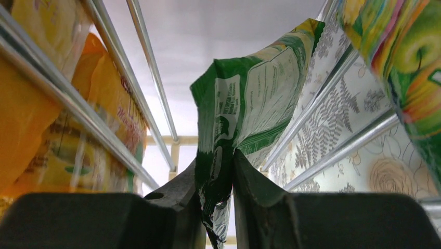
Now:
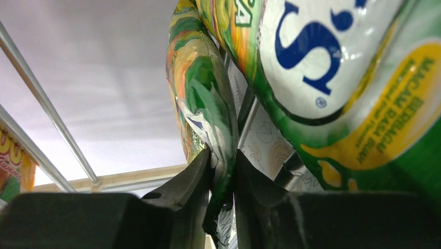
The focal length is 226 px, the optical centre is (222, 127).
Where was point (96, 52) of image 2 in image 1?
[195, 23]
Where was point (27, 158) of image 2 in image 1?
[144, 124]
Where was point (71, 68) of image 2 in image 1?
[169, 37]
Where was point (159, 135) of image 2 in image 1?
hidden
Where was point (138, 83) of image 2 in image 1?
[225, 54]
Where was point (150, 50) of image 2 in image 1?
[244, 24]
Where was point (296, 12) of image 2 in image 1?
out of view
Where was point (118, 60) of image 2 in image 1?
[212, 33]
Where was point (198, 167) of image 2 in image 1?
on the gripper
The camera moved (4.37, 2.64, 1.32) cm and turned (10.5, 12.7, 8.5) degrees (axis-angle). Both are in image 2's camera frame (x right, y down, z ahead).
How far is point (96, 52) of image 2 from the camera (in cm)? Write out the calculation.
Match in image 1: (195, 23)
Lens distortion: small
Without the rotation = (195, 23) rotated by (-10.5, -12.7, -8.5) degrees = (133, 74)
Parallax in x = 133 - 96 = 37 px
Pixels from centre = 133 - 222 = -89 px
Depth = (focal length * move right - pixels from centre * move ahead) / parallax = (226 * 4.37 - (-89) * 1.32) / 37 = (987.62 - (-117.48)) / 37 = 1105.1 / 37 = 29.9 cm
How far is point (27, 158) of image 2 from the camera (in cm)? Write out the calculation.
Match in image 1: (144, 124)
Lens distortion: small
Without the rotation = (144, 124) rotated by (-10.5, -12.7, -8.5) degrees = (84, 185)
Parallax in x = 84 - 27 = 57 px
Pixels from centre = 84 - 222 = -138 px
Depth = (focal length * move right - pixels from centre * move ahead) / parallax = (226 * 4.37 - (-138) * 1.32) / 57 = (987.62 - (-182.16)) / 57 = 1169.78 / 57 = 20.5 cm
